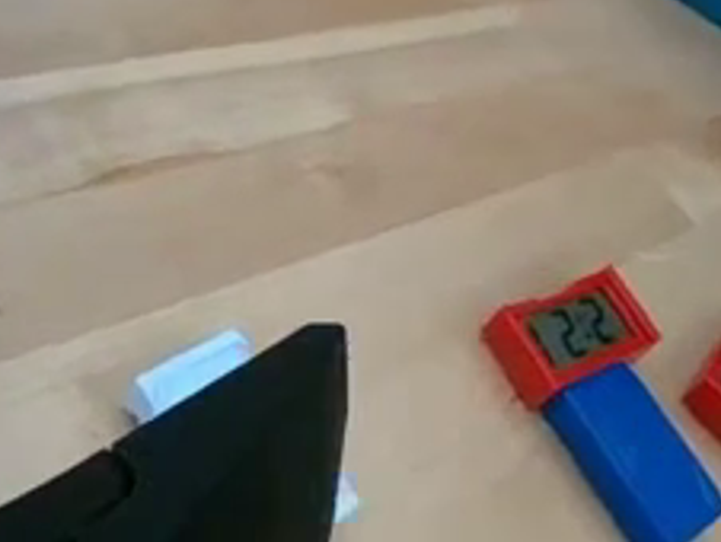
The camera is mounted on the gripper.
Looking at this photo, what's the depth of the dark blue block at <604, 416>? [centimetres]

35.0

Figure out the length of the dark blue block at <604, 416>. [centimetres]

6.2

